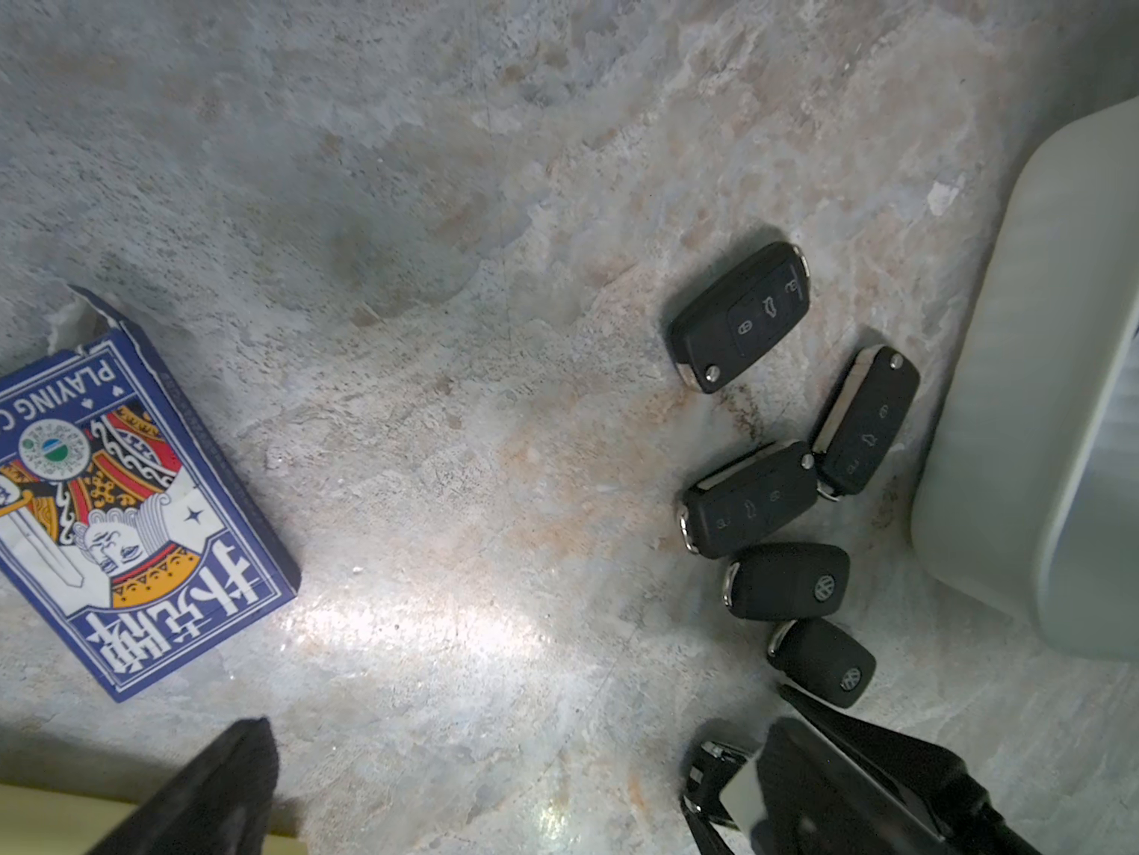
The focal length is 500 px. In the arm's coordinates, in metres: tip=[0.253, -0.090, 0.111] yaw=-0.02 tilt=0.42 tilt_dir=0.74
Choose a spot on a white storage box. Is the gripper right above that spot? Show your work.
White storage box: pixel (1077, 387)
Going straight down, the gripper lands at: (431, 546)
Offset right in the image ≈ 0.254 m
Offset up in the image ≈ 0.054 m
Image right, in the arm's axes = (cos(yaw), sin(yaw)) = (cos(-0.02), sin(-0.02)) = (1.000, -0.020)
Image up, in the arm's axes = (-sin(yaw), cos(yaw)) = (0.020, 1.000)
Move = offset right × image right + offset up × image up = 0.254 × (1.000, -0.020) + 0.054 × (0.020, 1.000) = (0.255, 0.049) m
New position = tip + move = (0.253, -0.090) + (0.255, 0.049) = (0.508, -0.041) m
Length of the move = √(0.255² + 0.049²) = 0.260 m
Lined up (within 0.02 m)? 0.260 ≥ 0.02, so no
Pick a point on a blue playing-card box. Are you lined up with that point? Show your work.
Blue playing-card box: pixel (91, 512)
Going straight down, the gripper lands at: (431, 546)
Offset right in the image ≈ -0.096 m
Offset up in the image ≈ 0.027 m
Image right, in the arm's axes = (cos(yaw), sin(yaw)) = (cos(-0.02), sin(-0.02)) = (1.000, -0.020)
Image up, in the arm's axes = (-sin(yaw), cos(yaw)) = (0.020, 1.000)
Move = offset right × image right + offset up × image up = -0.096 × (1.000, -0.020) + 0.027 × (0.020, 1.000) = (-0.095, 0.029) m
New position = tip + move = (0.253, -0.090) + (-0.095, 0.029) = (0.158, -0.061) m
Length of the move = √((-0.095)² + 0.029²) = 0.099 m
Lined up (within 0.02 m)? 0.099 ≥ 0.02, so no
